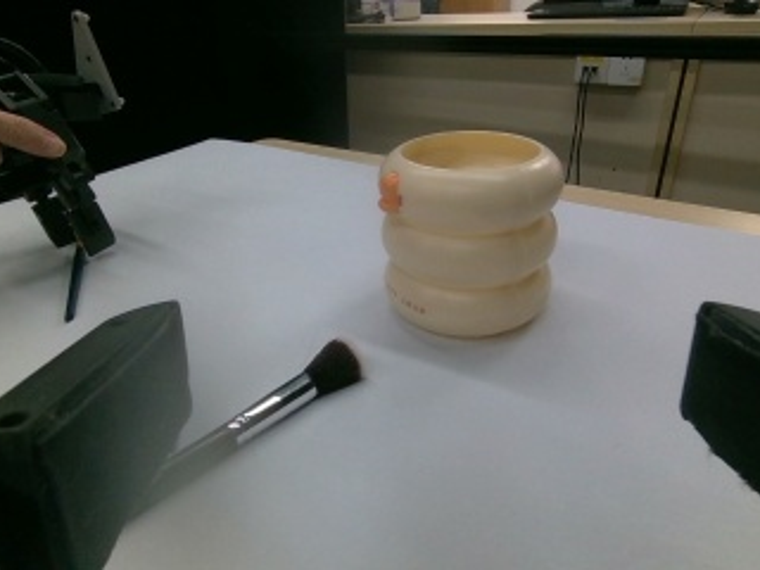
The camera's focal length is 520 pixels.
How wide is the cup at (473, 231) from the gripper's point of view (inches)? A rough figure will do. Maybe 4 inches.
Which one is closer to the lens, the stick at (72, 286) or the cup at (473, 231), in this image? The cup is nearer the lens.
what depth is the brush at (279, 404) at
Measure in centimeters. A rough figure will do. It's 25 centimeters away.
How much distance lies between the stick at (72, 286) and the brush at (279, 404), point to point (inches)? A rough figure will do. About 9 inches apart.
